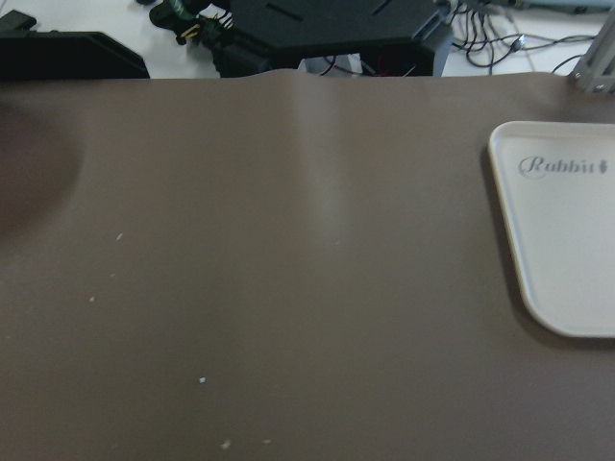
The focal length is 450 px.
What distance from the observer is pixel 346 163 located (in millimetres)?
438

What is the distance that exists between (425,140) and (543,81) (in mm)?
166

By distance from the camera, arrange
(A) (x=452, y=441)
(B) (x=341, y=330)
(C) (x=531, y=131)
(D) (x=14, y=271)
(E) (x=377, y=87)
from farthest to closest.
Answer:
(E) (x=377, y=87) > (C) (x=531, y=131) > (D) (x=14, y=271) > (B) (x=341, y=330) > (A) (x=452, y=441)

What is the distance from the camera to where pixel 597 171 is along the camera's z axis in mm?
435

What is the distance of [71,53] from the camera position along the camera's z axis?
0.472m

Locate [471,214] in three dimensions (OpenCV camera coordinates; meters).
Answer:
(0.150, -0.016, 0.409)

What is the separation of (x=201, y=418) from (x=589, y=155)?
43.4cm

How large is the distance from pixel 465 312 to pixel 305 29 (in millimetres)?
403

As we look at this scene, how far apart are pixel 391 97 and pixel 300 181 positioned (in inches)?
6.03

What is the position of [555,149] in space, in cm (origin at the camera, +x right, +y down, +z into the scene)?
(25.0, -8.4, 44.8)

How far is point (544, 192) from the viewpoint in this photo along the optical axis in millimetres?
421

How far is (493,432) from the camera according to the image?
1.033 feet

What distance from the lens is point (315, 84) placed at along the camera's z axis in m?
0.496

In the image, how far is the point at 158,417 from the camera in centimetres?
31.8

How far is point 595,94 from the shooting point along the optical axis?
47.2cm

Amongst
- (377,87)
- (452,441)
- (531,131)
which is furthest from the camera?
(377,87)

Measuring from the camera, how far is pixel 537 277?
376 millimetres

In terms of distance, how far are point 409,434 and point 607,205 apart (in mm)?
285

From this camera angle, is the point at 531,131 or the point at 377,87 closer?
the point at 531,131

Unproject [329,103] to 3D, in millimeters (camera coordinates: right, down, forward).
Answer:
(23, -140, 482)

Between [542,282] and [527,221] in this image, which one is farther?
[527,221]

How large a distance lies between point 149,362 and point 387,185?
25.8 cm

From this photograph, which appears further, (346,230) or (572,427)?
(346,230)
